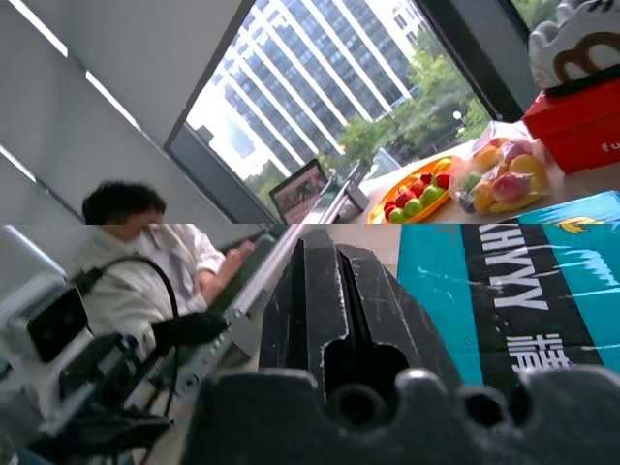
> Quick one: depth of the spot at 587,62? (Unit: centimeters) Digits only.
37.8
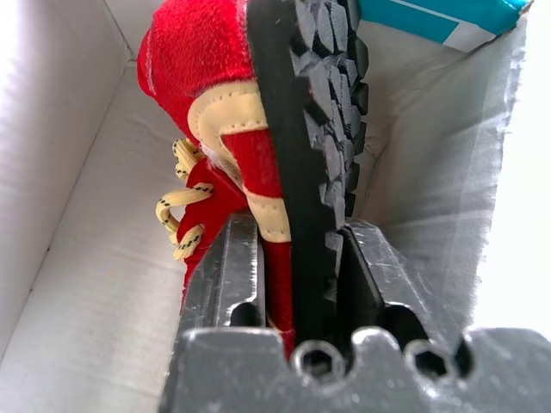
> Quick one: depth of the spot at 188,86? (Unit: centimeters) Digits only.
6.8
